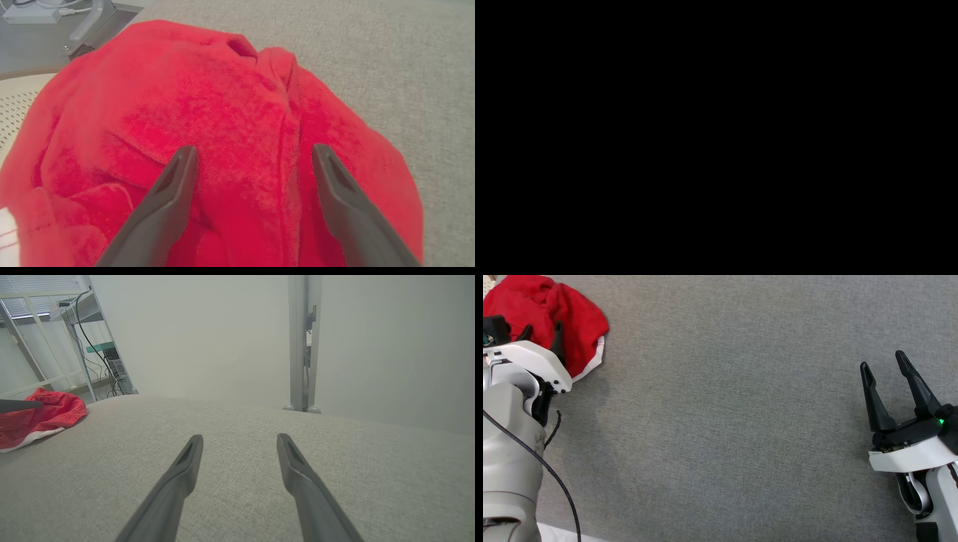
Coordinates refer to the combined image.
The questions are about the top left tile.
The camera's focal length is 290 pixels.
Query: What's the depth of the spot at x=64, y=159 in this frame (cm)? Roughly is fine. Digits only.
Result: 15
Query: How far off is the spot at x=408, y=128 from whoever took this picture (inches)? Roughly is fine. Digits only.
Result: 6
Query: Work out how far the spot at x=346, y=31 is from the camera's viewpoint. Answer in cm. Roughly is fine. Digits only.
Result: 21
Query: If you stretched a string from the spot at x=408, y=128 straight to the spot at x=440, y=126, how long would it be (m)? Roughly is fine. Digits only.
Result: 0.02
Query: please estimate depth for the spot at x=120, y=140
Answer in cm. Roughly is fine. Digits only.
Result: 13
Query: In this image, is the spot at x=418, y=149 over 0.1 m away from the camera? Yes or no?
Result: Yes.
